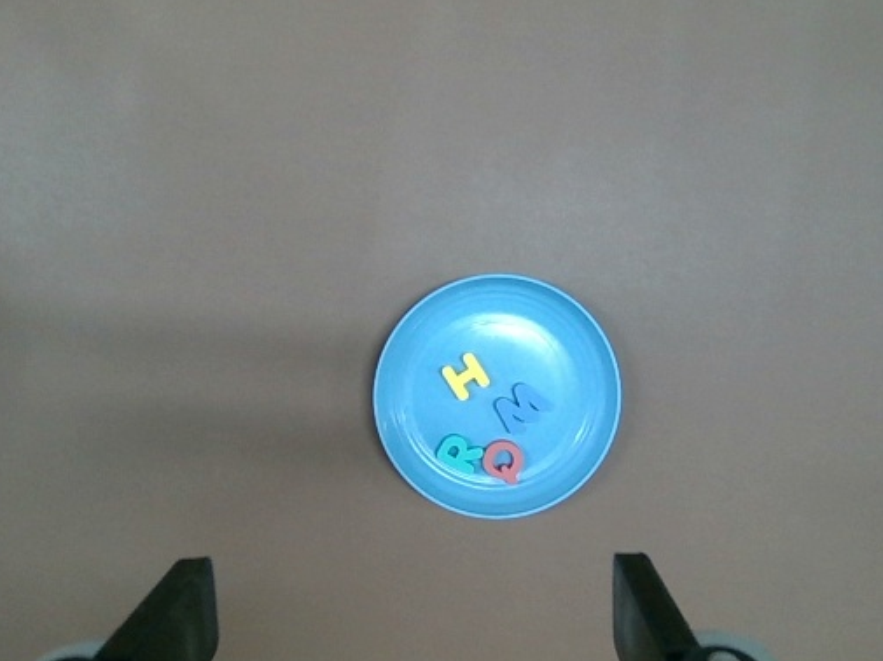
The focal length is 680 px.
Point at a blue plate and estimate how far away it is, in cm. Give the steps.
Pixel: (497, 376)
Endpoints: (375, 396), (619, 396)
Apparent span = 619 - 375 = 244 px
Real span ≈ 19.6 cm
Depth = focal length · real span / apparent span = 680 · 19.6 / 244 = 54.6 cm
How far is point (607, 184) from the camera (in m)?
0.556
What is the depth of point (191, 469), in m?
0.563
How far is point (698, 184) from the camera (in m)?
0.557
